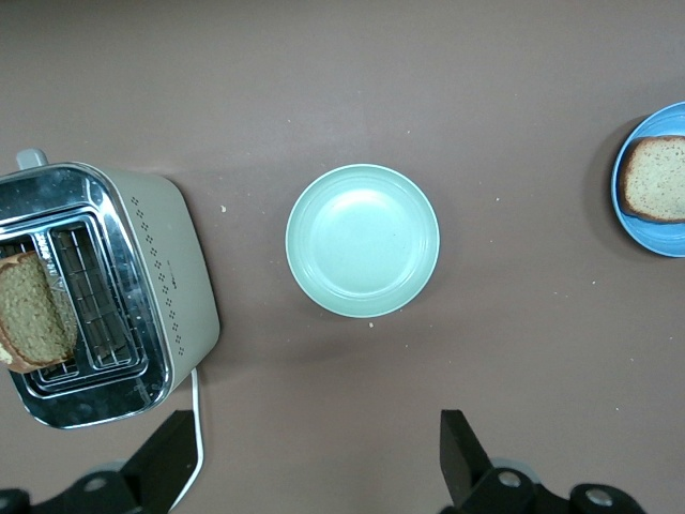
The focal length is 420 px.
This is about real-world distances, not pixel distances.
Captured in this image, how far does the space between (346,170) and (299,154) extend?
6.8cm

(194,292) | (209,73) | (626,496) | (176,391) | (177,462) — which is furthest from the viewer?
(176,391)

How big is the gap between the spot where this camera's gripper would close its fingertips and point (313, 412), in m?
0.45

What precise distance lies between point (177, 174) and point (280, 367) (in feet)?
0.97

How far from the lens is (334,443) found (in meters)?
0.60

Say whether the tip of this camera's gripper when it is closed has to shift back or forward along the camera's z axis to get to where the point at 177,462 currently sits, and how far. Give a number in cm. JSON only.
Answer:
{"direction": "back", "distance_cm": 3.0}

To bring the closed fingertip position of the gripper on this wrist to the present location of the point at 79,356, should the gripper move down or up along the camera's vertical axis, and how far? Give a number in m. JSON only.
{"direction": "down", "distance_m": 0.027}

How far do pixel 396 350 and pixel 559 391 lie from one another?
9.54 inches

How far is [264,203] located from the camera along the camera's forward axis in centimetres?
55.0

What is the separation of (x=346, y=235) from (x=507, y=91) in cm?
27.9

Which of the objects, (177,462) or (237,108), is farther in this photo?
(237,108)

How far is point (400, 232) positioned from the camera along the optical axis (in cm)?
54.8

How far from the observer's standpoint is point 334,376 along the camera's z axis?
58.3cm

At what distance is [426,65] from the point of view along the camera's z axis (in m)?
0.53

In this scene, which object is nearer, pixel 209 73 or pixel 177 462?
pixel 177 462

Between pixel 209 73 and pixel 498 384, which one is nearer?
pixel 209 73

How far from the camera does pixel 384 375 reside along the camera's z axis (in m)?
0.58

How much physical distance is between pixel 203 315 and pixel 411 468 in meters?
0.37

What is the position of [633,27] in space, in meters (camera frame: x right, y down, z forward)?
(0.364, -0.297, 0.522)

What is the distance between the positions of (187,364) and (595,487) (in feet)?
1.37

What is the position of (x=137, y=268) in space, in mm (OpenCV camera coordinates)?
(-192, 6, 381)

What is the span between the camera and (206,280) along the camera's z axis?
537 millimetres

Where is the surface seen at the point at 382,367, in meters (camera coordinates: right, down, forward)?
(0.051, 0.149, 0.582)

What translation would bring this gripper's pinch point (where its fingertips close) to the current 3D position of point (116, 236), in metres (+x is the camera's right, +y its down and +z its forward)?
(-0.198, -0.085, 0.209)

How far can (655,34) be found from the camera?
524 millimetres

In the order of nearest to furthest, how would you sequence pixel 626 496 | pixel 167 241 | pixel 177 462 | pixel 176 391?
pixel 626 496, pixel 177 462, pixel 167 241, pixel 176 391

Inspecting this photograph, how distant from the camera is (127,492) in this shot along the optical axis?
101 mm
